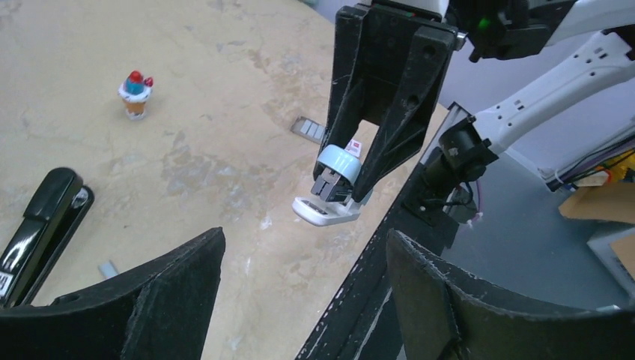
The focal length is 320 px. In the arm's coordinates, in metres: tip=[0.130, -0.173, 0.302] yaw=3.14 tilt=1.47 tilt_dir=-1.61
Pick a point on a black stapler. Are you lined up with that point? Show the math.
Black stapler: pixel (60, 202)
Going straight down, the gripper lands at: (232, 341)
Error right in the picture ≈ -0.204 m
Error up in the picture ≈ 0.114 m
Picture right, in the arm's axes = (cos(yaw), sin(yaw)) = (cos(3.14), sin(3.14)) = (-1.000, 0.002)
Picture up, in the arm's axes = (-sin(yaw), cos(yaw)) = (-0.002, -1.000)
Move = error right × picture right + error up × picture up = -0.204 × (-1.000, 0.002) + 0.114 × (-0.002, -1.000) = (0.204, -0.114) m
Goal = tip + move = (0.130, -0.173) + (0.204, -0.114) = (0.334, -0.287) m
Distance to move = √(0.204² + (-0.114)²) = 0.234 m
Lined up (within 0.02 m)? 0.234 ≥ 0.02, so no
